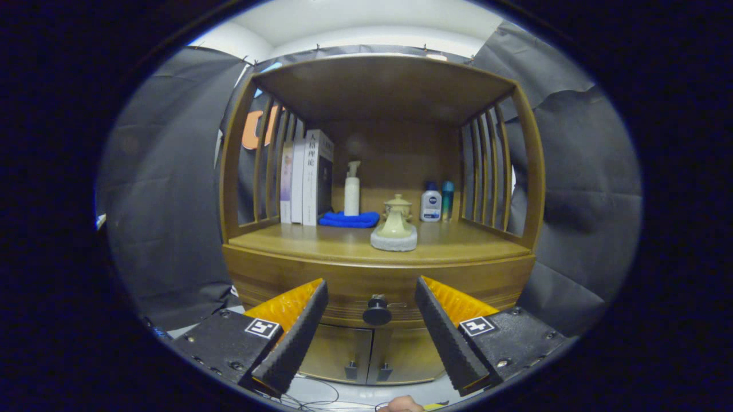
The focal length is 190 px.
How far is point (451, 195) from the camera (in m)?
0.541
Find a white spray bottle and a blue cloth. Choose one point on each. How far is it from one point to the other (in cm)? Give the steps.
White spray bottle: at (352, 181), depth ≈ 52.4 cm
Blue cloth: at (334, 219), depth ≈ 43.7 cm
Gap in the image plane ≈ 12.5 cm
Depth gap = 52.4 - 43.7 = 8.7 cm
Distance = √(gap in the image plane² + depth gap²) = √(12.5² + 8.7²) = 15.2 cm
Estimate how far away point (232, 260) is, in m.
0.234
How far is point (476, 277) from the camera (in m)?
0.223
